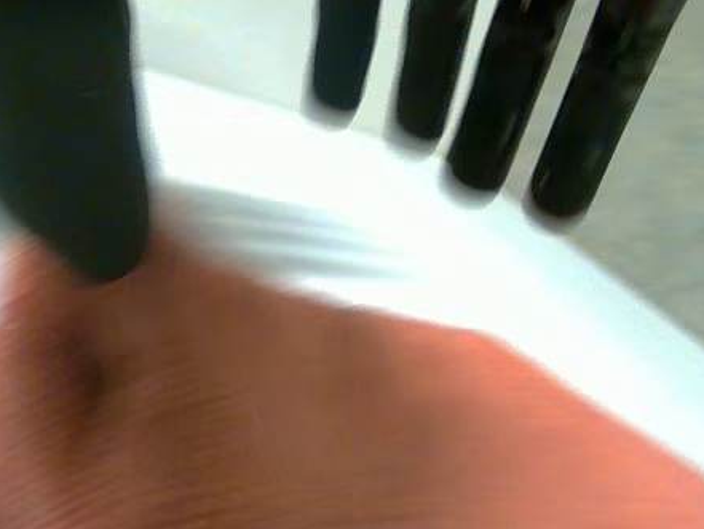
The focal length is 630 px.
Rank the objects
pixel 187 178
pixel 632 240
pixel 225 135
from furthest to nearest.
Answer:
pixel 632 240
pixel 225 135
pixel 187 178

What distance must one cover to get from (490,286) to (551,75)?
1.386 ft

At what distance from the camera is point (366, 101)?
77.0 cm

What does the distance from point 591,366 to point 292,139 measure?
35.1 centimetres

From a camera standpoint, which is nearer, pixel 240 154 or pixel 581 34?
pixel 240 154

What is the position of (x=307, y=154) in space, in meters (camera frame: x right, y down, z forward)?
(-0.043, -0.106, 0.603)

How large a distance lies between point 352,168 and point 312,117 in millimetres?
155

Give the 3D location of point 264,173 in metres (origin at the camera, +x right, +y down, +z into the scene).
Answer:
(-0.071, -0.074, 0.509)

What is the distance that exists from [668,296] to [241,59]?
1.694 feet

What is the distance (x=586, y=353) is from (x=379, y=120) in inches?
17.13

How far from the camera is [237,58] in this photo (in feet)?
2.173

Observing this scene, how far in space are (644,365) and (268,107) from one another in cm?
45.8

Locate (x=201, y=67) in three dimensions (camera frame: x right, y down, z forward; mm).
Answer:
(-157, -206, 652)

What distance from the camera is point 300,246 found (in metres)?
0.420

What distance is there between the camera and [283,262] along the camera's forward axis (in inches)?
15.36

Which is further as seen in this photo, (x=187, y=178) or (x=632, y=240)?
(x=632, y=240)

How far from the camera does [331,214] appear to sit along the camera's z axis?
0.491 m

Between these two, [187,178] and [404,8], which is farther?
[404,8]

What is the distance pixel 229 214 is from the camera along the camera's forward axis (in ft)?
1.377

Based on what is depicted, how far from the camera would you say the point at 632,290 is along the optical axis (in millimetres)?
691

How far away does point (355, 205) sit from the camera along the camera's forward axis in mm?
534

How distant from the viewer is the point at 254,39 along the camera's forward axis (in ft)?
2.169

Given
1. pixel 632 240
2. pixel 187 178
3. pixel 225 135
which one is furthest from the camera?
pixel 632 240
